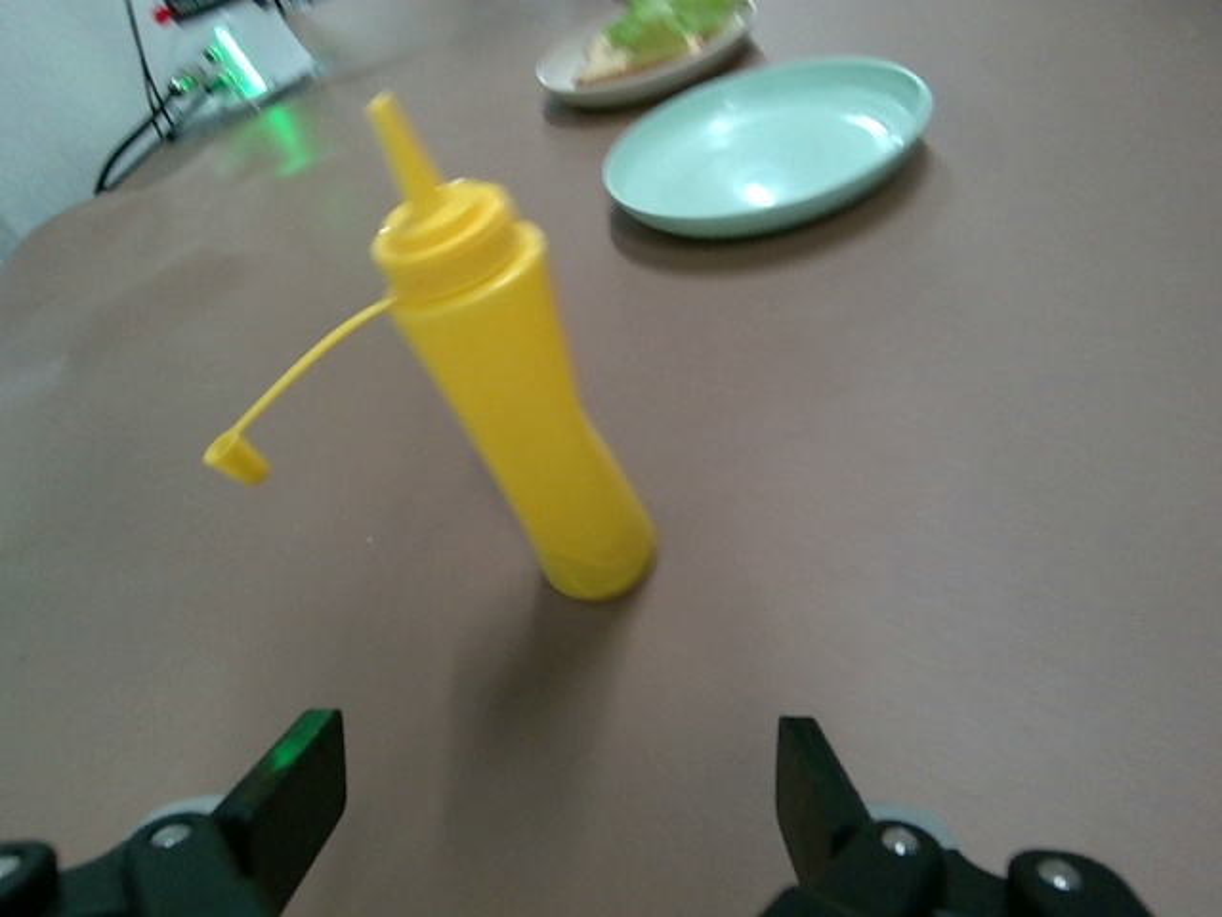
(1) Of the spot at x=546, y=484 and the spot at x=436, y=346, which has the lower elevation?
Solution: The one that's lower is the spot at x=546, y=484.
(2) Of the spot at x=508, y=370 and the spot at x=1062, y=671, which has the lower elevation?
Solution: Of the spot at x=508, y=370 and the spot at x=1062, y=671, the spot at x=1062, y=671 is lower.
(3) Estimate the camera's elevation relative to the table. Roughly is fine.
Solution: The camera is 9 in above the table.
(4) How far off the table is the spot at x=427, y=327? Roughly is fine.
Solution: Relative to the table, the height of the spot at x=427, y=327 is 5 in.
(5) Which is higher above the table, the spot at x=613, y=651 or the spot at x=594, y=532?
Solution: The one that's higher is the spot at x=594, y=532.
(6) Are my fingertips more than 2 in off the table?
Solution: yes
